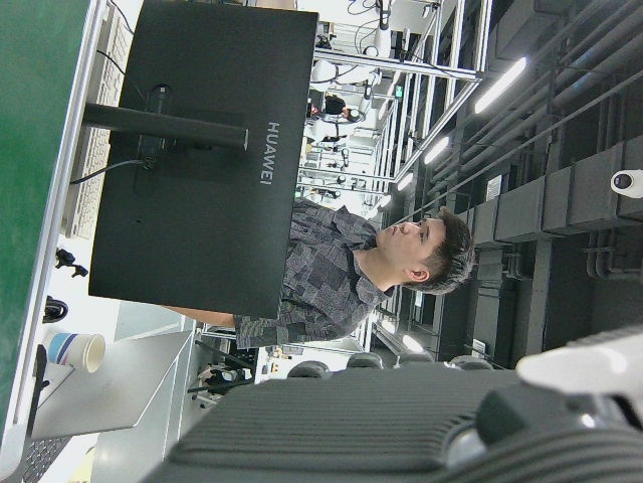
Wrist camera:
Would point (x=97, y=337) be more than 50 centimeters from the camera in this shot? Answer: yes
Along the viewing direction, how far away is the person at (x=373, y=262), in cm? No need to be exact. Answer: 115 centimeters
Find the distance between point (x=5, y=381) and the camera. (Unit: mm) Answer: 374 millimeters
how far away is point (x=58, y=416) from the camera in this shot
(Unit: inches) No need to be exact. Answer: 33 inches
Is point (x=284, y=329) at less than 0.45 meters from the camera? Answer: no
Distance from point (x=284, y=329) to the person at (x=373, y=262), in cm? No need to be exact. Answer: 27 centimeters
